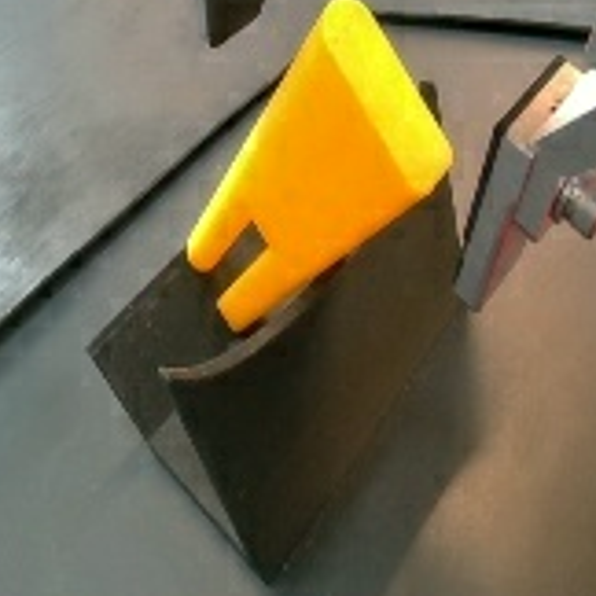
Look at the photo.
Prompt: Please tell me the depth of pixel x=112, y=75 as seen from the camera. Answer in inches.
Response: ~15.5 in.

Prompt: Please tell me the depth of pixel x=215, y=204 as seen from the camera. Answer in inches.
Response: ~8.5 in.

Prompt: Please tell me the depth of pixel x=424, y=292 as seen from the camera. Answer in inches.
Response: ~8.7 in.

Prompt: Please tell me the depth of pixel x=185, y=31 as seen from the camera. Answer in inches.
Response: ~16.4 in.

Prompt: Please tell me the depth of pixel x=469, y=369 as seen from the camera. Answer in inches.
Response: ~8.7 in.

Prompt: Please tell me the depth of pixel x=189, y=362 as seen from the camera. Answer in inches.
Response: ~10.1 in.

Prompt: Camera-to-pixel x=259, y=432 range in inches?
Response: ~6.9 in.

